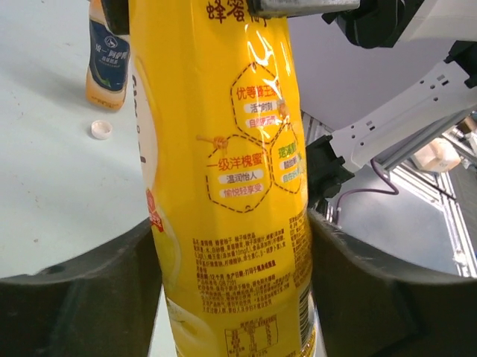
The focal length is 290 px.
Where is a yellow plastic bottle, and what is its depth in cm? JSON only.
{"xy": [216, 87], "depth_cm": 8.4}
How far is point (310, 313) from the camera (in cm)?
11.9
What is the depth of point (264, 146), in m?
0.092
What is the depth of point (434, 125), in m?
0.704
